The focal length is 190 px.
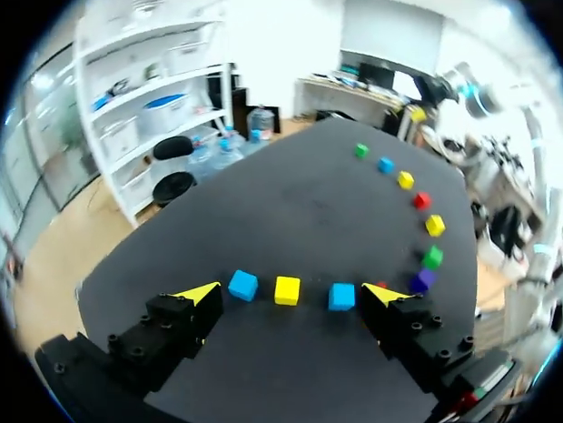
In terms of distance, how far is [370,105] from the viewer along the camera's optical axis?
2588 millimetres

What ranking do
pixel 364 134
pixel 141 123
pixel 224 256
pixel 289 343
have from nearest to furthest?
pixel 289 343, pixel 224 256, pixel 364 134, pixel 141 123

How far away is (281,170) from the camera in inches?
18.62

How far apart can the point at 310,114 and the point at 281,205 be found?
10.774ft

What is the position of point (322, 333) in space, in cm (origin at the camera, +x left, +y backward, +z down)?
(-5.3, -21.3, 16.2)

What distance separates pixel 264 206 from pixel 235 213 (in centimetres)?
6.0

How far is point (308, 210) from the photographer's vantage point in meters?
0.373

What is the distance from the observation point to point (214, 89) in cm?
159.0

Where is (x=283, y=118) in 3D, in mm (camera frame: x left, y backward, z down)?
(-24, -2860, -1510)

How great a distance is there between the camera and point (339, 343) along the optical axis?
0.200 meters

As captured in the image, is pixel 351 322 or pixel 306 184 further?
pixel 306 184

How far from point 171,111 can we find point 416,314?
1534 mm

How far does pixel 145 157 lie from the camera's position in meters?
1.087

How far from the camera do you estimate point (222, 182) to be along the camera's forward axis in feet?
1.427

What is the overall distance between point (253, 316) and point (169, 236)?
0.219 meters

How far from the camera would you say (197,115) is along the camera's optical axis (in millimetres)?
1402

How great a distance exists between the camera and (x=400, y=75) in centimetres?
191.6

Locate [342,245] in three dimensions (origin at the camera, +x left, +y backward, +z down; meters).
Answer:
(-0.106, -0.316, 0.058)

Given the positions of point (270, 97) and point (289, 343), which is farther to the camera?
point (270, 97)

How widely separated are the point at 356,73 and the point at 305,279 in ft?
11.620

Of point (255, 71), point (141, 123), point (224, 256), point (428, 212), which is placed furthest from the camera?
point (255, 71)

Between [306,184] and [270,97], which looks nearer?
[306,184]

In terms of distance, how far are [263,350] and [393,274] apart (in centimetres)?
23.6
